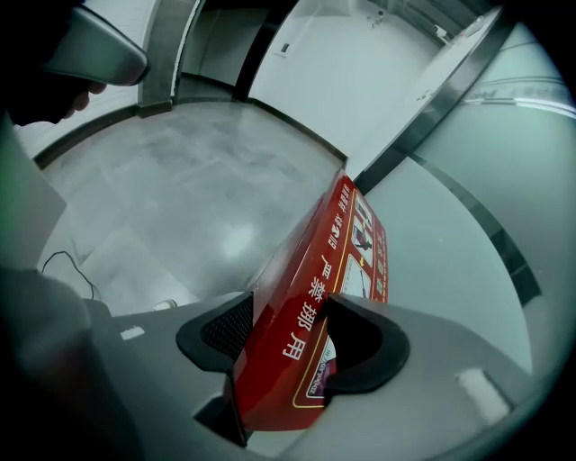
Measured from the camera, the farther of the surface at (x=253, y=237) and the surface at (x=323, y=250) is the surface at (x=253, y=237).
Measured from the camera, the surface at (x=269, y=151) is 149 centimeters away.
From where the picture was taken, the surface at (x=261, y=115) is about 215 centimeters away.
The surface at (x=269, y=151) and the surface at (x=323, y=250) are 168 centimeters apart.
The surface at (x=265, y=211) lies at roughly 98 centimeters from the camera.
